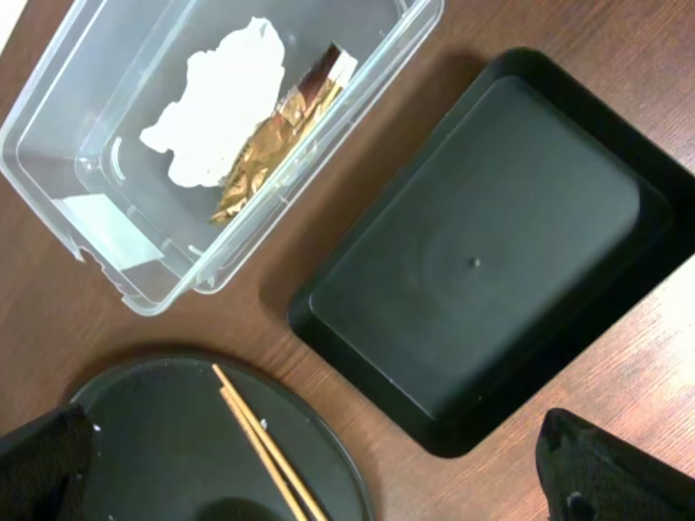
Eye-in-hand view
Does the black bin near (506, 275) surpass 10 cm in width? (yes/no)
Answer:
yes
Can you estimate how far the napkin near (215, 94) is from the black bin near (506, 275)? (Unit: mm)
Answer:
Somewhere around 271 mm.
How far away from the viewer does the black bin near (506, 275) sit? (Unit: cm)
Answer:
It's roughly 38.0 cm from the lens.
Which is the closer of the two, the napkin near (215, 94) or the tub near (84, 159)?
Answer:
That's the napkin.
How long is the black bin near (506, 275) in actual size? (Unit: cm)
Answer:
Somewhere around 28.6 cm.
